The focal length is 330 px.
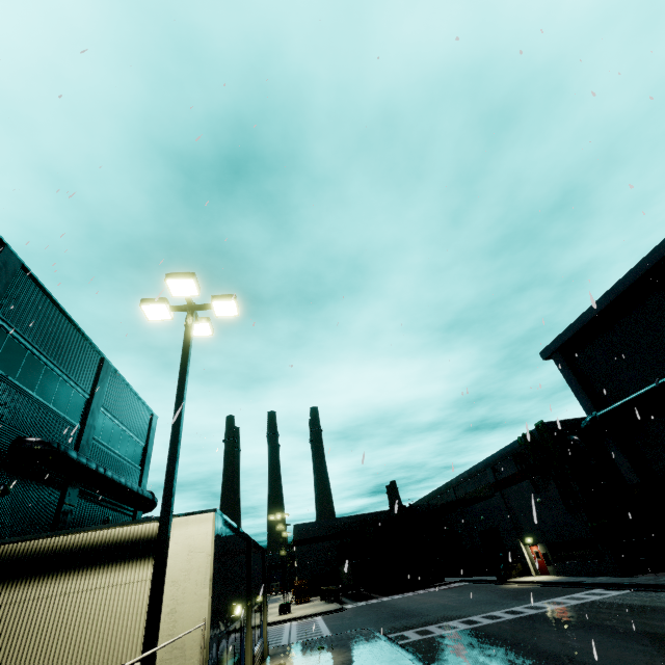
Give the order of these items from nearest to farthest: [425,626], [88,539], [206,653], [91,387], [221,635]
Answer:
[206,653] → [88,539] → [221,635] → [91,387] → [425,626]

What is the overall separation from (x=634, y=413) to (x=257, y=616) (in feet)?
82.5

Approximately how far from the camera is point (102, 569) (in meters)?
7.25

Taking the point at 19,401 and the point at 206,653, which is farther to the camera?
the point at 19,401

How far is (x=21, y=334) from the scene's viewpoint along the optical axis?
1309 centimetres

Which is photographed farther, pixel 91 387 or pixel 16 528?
pixel 91 387

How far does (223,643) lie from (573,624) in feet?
51.5

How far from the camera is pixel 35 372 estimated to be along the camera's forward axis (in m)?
13.9

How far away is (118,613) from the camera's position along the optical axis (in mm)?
6863

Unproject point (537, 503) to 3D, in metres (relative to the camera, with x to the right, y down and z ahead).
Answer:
(18.85, 15.70, 30.55)

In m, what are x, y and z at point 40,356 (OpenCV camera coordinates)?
(-12.34, 1.03, 14.03)

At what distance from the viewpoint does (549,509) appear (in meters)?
29.2

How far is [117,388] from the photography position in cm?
2047

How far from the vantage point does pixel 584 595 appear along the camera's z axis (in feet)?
67.6

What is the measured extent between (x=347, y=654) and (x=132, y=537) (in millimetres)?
14448

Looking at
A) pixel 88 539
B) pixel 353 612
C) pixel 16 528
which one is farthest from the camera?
pixel 353 612

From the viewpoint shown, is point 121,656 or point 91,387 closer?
point 121,656

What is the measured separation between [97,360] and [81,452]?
16.2ft

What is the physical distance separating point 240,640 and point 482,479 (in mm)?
34618

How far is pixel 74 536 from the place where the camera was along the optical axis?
7551mm

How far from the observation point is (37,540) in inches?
293

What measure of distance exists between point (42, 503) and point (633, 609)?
26953mm

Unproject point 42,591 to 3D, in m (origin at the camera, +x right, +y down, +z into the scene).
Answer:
(-6.08, 5.42, 6.96)
